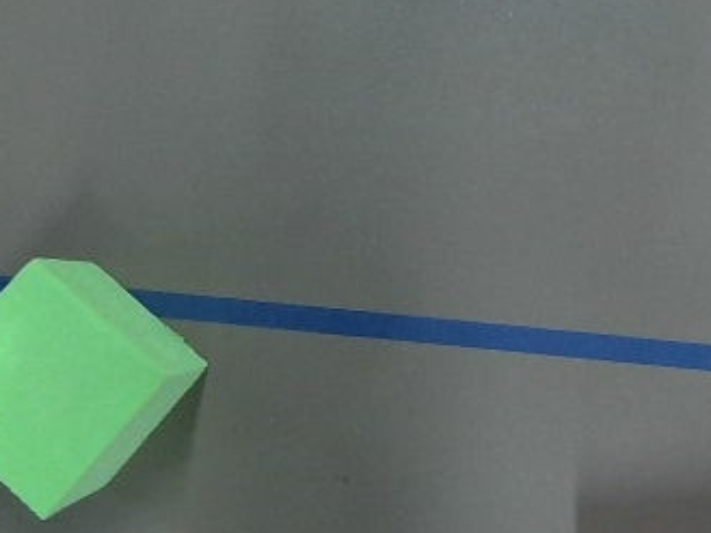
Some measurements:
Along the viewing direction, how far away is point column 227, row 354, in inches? It's roughly 15.6 inches from the lens.
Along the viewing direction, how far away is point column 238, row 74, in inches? It's roughly 15.7 inches from the lens.
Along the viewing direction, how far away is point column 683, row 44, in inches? It's roughly 15.0 inches from the lens.
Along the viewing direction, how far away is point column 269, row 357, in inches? It's roughly 15.5 inches from the lens.
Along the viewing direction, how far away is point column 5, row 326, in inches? It's roughly 13.6 inches from the lens.
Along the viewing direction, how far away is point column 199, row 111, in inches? It's roughly 15.8 inches from the lens.
